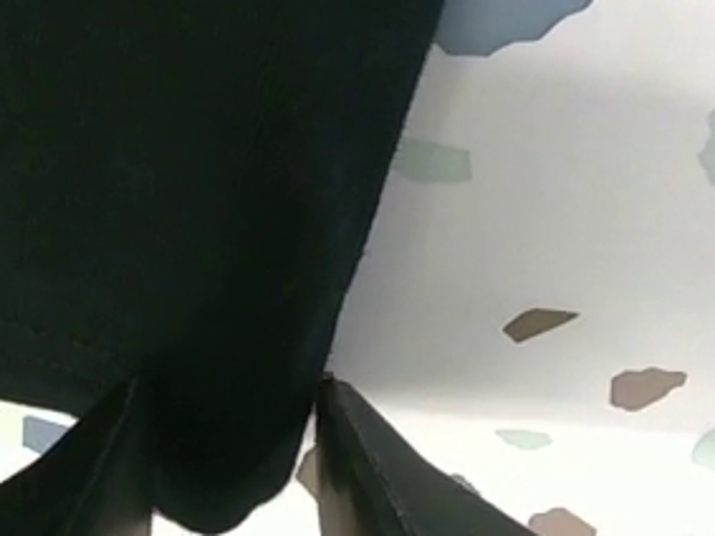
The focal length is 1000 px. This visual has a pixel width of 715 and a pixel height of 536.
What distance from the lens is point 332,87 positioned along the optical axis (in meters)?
0.11

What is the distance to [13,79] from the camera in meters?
0.12

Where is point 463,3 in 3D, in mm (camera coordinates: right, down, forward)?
(11, -29, 112)

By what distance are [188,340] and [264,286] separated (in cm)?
1.6

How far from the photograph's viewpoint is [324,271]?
13.2 cm

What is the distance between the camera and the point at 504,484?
16.9cm

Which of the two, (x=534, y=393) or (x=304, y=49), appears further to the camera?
(x=534, y=393)

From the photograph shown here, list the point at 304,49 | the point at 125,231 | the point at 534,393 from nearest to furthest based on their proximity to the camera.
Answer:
1. the point at 304,49
2. the point at 125,231
3. the point at 534,393

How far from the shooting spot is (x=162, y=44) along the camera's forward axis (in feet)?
0.37

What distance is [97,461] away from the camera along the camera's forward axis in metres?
0.10

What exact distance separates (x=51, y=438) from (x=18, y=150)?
0.07 metres

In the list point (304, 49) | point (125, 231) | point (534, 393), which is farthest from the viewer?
point (534, 393)

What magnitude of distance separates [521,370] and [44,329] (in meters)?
0.07

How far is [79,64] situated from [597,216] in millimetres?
67

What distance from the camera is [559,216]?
0.430ft

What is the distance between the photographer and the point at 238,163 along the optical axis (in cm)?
12.3

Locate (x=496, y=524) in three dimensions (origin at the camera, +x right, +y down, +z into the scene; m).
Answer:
(0.013, 0.023, 0.092)

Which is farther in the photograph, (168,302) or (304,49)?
(168,302)

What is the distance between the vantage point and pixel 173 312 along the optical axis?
0.459 ft

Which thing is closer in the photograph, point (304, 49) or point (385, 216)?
point (304, 49)

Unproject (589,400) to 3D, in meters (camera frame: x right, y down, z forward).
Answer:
(0.035, 0.020, 0.154)
